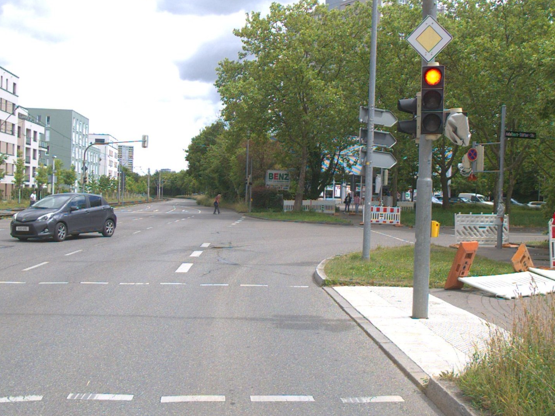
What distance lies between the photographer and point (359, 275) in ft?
38.3

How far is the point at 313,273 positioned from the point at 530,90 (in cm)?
2274

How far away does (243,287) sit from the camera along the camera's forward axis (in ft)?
35.4

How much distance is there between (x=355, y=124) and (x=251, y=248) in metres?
25.1

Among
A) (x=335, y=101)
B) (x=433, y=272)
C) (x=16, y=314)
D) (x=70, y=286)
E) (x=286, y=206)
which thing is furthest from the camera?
(x=286, y=206)

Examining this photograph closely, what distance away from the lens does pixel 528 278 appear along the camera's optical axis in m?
11.6

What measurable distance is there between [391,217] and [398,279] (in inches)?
1211

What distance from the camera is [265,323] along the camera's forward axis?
304 inches

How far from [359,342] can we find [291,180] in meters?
48.6

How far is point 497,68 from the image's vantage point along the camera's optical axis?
3253cm

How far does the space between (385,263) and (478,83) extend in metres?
25.1

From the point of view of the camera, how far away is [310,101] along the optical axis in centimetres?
4176

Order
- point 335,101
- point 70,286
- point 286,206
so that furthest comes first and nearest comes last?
point 286,206, point 335,101, point 70,286

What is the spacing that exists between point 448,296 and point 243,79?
3824 centimetres

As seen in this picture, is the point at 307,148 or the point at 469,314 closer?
the point at 469,314

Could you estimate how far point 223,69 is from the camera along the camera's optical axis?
4321cm

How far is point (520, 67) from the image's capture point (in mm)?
32232

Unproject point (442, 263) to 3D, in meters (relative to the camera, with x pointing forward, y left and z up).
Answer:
(14.13, -3.66, -1.19)

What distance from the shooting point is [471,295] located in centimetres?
1039

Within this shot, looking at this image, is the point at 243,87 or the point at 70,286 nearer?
the point at 70,286

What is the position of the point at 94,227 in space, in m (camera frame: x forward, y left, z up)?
(21.14, 6.24, -0.63)

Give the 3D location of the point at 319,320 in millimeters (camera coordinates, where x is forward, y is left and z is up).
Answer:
(8052, -533, -1367)

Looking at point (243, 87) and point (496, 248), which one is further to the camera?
point (243, 87)
